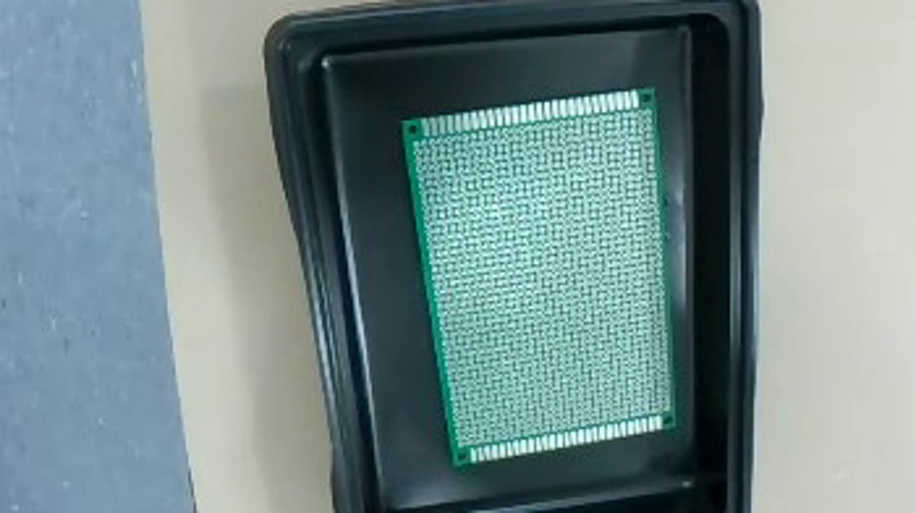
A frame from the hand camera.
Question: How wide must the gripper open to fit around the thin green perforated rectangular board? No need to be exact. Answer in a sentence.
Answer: The true width of the thin green perforated rectangular board is 78mm.

